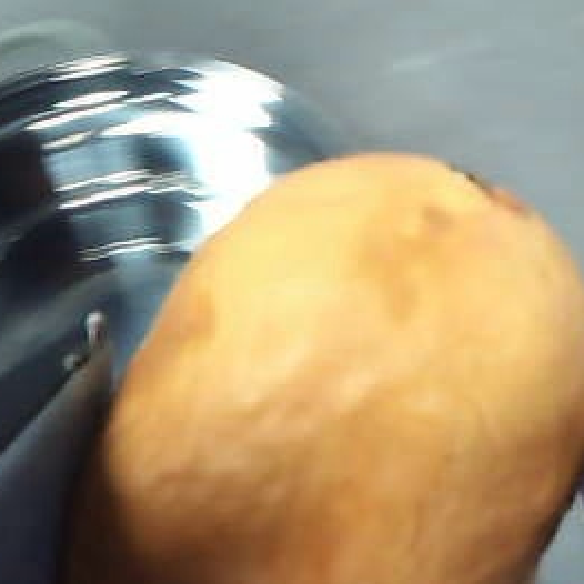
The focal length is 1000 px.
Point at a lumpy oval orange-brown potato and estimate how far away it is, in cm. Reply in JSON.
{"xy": [358, 414], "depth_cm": 9.2}
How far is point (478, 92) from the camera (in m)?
0.613
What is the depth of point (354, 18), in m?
0.636
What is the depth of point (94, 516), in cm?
10.5
